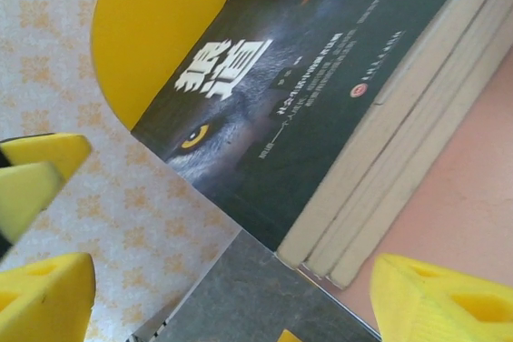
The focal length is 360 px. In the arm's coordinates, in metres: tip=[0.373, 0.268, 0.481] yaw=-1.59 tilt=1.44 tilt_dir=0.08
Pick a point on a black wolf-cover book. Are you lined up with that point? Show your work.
Black wolf-cover book: pixel (263, 103)
Spot straight below the gripper: (269, 298)
Offset right in the picture ~ 0.010 m
Offset up in the picture ~ 0.091 m
Picture right, in the arm's axes = (cos(yaw), sin(yaw)) = (cos(-1.59), sin(-1.59)) = (-0.019, -1.000)
Picture up, in the arm's axes = (-sin(yaw), cos(yaw)) = (1.000, -0.019)
Move = offset right * picture right + offset up * picture up = 0.010 * (-0.019, -1.000) + 0.091 * (1.000, -0.019) = (0.091, -0.012) m
Target = tip + move = (0.373, 0.268) + (0.091, -0.012) = (0.464, 0.256) m
Distance to move = sqrt(0.091**2 + (-0.012)**2) = 0.092 m
Lined up (within 0.02 m)? 0.092 >= 0.02, so no
